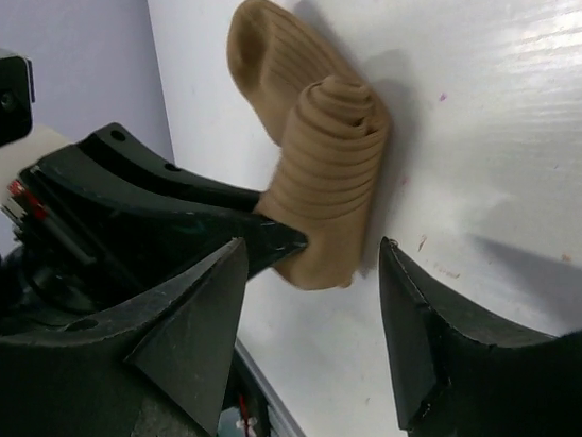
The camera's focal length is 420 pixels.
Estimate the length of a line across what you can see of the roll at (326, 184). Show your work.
Real size ≈ 14.2 cm
Edge pixels: (295, 16), (346, 287)
Size in the image = √((346 − 295)² + (287 − 16)²) = 276 px
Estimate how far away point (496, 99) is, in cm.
13.0
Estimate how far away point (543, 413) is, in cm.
4.2
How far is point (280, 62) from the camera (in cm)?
22.8
